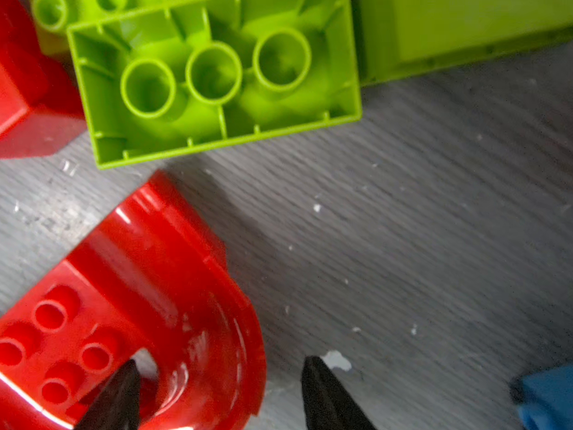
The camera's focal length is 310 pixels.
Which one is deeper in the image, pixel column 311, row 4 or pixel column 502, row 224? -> pixel column 502, row 224
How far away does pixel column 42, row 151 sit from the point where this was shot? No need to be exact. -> approx. 8 centimeters
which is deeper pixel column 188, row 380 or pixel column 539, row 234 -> pixel column 539, row 234
